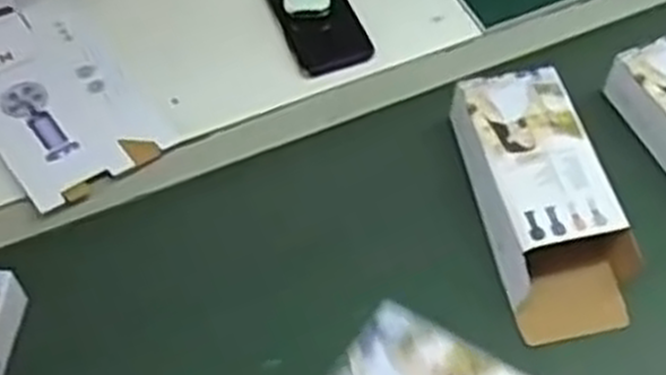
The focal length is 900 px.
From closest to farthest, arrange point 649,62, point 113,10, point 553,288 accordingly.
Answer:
point 553,288
point 649,62
point 113,10

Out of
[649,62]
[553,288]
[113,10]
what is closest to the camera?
[553,288]

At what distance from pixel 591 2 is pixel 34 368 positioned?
645 mm

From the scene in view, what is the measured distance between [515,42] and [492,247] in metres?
0.228

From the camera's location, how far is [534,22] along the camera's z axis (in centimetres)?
92.1

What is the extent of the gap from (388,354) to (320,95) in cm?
35.6

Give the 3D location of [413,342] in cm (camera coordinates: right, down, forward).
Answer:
(5.4, 10.4, 59.8)

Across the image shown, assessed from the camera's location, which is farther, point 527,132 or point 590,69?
point 590,69

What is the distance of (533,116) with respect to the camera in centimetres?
80.6

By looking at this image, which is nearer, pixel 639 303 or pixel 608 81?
pixel 639 303

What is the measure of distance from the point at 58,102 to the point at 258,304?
0.294 meters

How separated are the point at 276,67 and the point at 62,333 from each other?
1.081 feet

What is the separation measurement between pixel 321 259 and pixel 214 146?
5.95 inches

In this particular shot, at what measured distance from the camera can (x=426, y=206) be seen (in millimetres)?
819

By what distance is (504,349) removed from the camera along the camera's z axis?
0.743m

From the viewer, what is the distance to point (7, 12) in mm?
962

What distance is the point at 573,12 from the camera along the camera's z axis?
3.032ft

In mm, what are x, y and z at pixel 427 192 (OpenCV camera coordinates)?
(87, 5, 822)

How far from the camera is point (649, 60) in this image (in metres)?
0.830

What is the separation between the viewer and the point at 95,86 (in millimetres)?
911

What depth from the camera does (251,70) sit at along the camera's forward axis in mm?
914

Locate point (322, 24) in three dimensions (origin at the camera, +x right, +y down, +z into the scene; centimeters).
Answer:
(-1.0, -16.9, 94.0)
